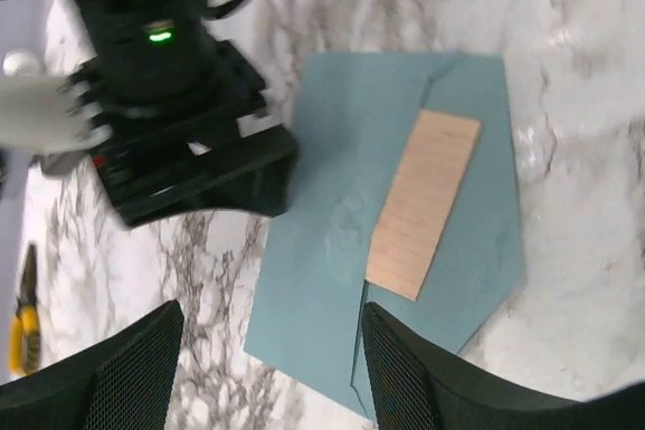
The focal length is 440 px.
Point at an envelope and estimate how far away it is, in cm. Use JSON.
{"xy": [360, 101], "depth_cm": 27.7}
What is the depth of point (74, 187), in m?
0.457
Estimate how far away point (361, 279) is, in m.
0.275
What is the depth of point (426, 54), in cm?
25.5
